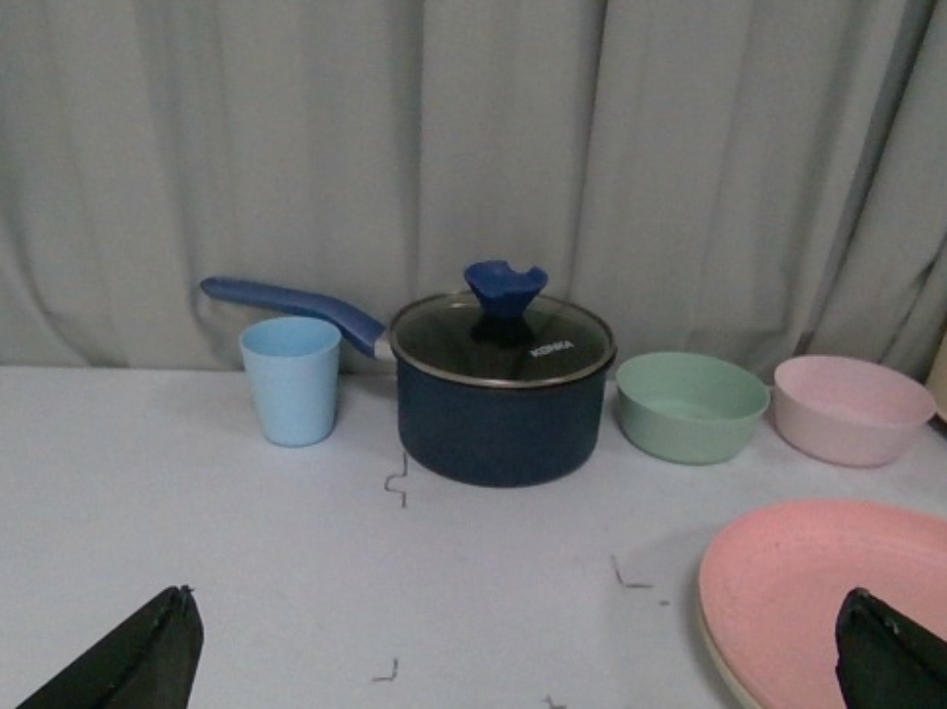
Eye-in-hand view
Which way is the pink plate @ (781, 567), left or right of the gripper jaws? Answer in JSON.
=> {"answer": "right"}
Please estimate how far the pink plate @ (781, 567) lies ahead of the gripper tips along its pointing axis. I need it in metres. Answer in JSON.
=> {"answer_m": 0.294}
